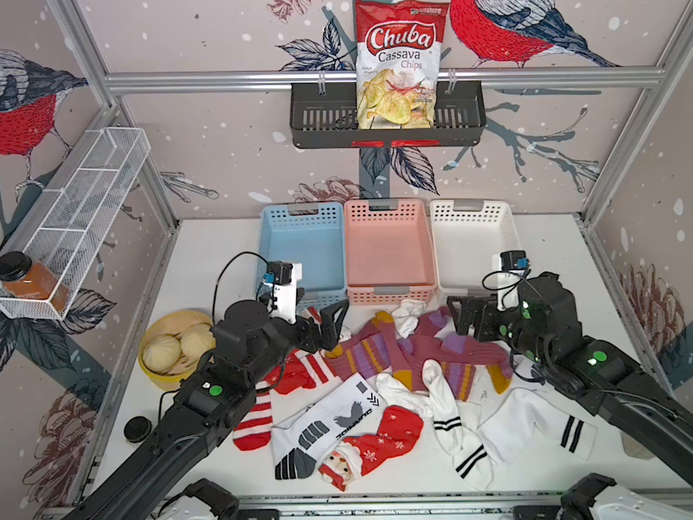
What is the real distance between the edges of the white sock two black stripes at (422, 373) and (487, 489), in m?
0.23
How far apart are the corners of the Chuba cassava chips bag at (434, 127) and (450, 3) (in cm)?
23.8
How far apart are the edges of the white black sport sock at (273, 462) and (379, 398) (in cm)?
23.2
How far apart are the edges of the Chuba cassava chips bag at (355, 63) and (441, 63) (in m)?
0.17
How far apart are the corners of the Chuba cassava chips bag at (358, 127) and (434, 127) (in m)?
0.16
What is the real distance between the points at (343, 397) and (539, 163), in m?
0.79
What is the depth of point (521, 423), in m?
0.86
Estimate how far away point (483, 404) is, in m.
0.89
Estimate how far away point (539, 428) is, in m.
0.84
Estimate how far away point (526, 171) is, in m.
1.20
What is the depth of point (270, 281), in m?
0.63
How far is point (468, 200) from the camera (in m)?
1.18
